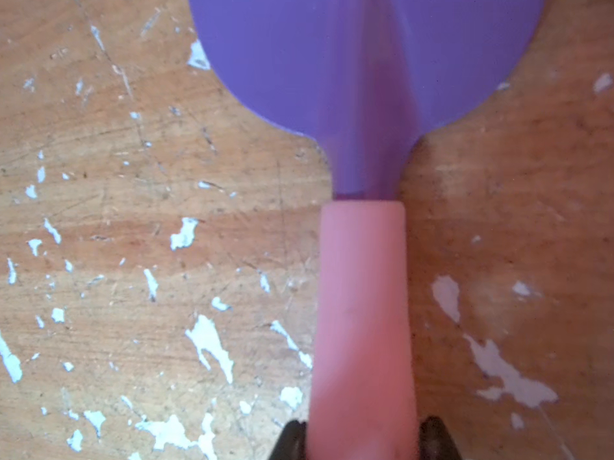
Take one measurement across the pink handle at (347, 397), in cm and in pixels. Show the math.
Real span ≈ 1.7 cm
Edges: (311, 397), (414, 397)
Span in the image = 414 - 311 = 103 px
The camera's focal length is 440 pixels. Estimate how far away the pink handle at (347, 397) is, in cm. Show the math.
Depth = focal length * real span / span in the image = 440 * 1.7 / 103 = 7.3 cm
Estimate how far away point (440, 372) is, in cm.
9.9
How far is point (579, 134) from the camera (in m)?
0.080
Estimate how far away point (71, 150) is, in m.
0.131
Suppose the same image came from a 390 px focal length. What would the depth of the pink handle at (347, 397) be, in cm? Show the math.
Depth = focal length * real span / span in the image = 390 * 1.7 / 103 = 6.4 cm
